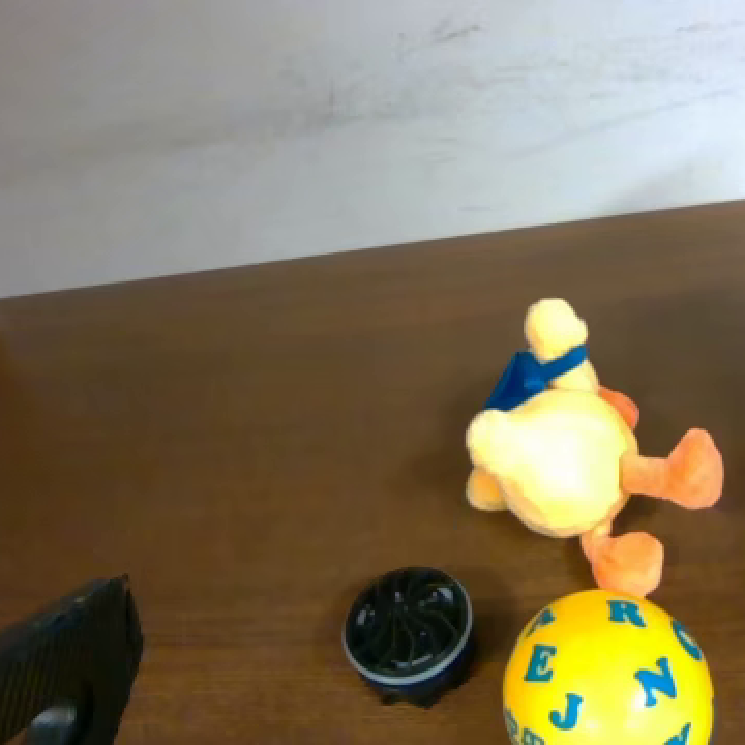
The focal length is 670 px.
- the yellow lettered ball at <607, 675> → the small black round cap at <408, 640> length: 83 millimetres
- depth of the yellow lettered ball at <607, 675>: 206 millimetres
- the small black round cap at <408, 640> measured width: 50 millimetres
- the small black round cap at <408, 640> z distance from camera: 257 millimetres
